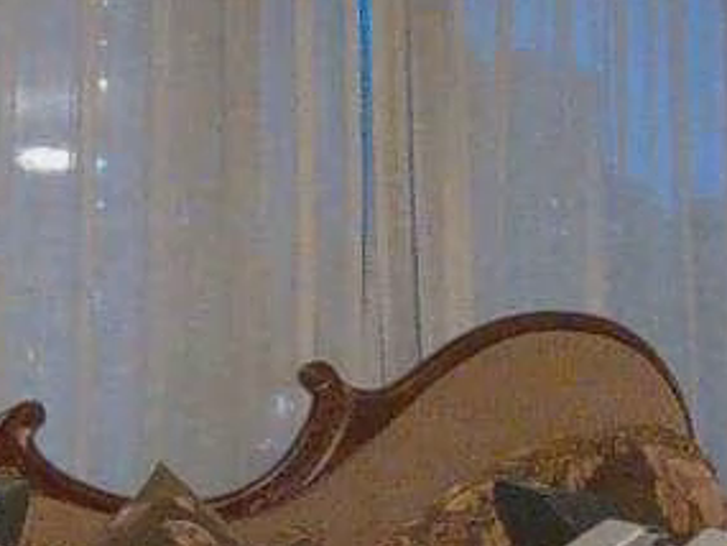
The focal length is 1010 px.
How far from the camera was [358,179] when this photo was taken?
106.99 inches

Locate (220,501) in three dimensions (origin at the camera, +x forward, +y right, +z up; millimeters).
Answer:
(1913, -275, -438)

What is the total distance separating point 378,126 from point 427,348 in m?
0.61

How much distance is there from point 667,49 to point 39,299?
1.94 metres

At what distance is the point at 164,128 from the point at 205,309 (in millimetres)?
480

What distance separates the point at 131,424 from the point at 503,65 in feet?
4.70

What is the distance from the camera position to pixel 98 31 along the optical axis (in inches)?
98.68

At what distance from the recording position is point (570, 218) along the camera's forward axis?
2931 millimetres

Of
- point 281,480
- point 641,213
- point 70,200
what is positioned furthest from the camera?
point 641,213

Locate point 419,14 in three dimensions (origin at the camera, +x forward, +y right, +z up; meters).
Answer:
(2.830, 0.148, 0.718)

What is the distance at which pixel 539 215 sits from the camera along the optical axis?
2900mm

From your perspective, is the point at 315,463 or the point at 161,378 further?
the point at 161,378

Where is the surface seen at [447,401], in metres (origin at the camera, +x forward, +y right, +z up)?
(2.047, 0.161, -0.256)

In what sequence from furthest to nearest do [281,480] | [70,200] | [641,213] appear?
1. [641,213]
2. [70,200]
3. [281,480]

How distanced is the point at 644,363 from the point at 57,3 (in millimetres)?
1637

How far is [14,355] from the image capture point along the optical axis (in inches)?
94.97

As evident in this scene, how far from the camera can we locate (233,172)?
2606 millimetres

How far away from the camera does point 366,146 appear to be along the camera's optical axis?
2.73 meters

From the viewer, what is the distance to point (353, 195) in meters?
2.71

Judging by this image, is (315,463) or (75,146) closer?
(315,463)

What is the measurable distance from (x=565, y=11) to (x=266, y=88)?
3.064ft

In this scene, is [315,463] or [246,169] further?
[246,169]

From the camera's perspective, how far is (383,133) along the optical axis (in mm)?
2765
